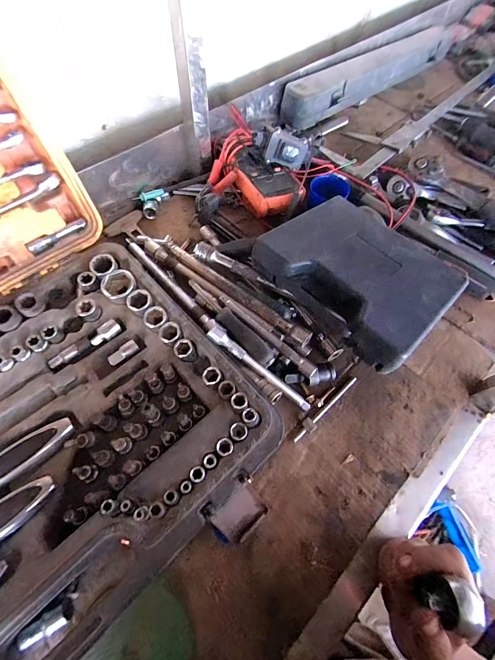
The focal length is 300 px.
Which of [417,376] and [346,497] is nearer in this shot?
[346,497]

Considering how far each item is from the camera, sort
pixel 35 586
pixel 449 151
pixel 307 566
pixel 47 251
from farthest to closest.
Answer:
pixel 449 151 > pixel 47 251 > pixel 307 566 > pixel 35 586

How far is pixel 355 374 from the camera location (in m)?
0.388

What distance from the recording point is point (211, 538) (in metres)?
0.304

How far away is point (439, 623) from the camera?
0.216m

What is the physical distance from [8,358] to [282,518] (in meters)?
0.358

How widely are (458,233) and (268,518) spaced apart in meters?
0.524

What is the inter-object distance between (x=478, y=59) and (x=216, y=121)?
0.773 meters

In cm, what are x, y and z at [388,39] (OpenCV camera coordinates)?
(32.4, -66.8, 68.4)

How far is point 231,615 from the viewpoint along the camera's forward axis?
28.4cm

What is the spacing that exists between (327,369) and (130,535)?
0.863 ft

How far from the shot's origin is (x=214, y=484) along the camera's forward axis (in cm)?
27.8

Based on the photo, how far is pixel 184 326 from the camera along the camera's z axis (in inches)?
14.14

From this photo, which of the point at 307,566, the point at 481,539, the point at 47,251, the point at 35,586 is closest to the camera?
the point at 35,586

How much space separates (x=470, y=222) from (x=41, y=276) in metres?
0.650

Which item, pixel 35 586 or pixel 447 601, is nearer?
pixel 447 601

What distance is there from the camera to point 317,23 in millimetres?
1204

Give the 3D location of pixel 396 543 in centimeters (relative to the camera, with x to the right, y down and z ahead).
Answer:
(13.8, 19.9, 27.7)

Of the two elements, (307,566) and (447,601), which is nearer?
(447,601)

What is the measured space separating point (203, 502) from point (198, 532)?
0.200ft

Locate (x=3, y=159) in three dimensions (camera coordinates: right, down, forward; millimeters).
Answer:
(-294, -205, 358)

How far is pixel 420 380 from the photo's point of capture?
1.269ft

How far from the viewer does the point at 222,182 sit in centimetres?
50.6
